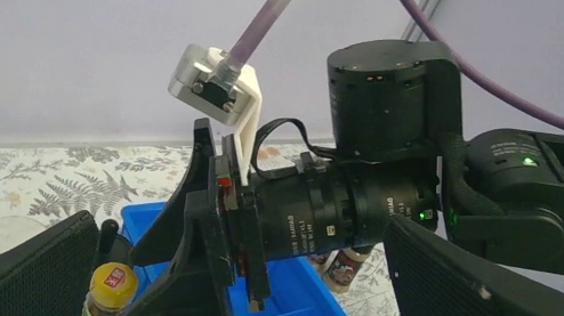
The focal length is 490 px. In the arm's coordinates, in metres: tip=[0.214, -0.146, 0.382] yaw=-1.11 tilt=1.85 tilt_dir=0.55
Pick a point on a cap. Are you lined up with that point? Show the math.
Cap: at (113, 285)
Spot straight below the gripper: below the image
Error right in the image ~ -0.037 m
Error up in the image ~ 0.127 m
Image right, in the arm's axes = (cos(yaw), sin(yaw)) = (cos(-1.11), sin(-1.11)) = (0.445, -0.896)
Image up, in the arm's axes = (-sin(yaw), cos(yaw)) = (0.896, 0.445)
Move = error right * image right + error up * image up = -0.037 * (0.445, -0.896) + 0.127 * (0.896, 0.445) = (0.097, 0.090) m
Target = tip + move = (0.214, -0.146) + (0.097, 0.090) = (0.311, -0.056) m
Length of the move = sqrt(0.097**2 + 0.090**2) = 0.132 m
Lined up (within 0.02 m)? 0.132 >= 0.02, so no
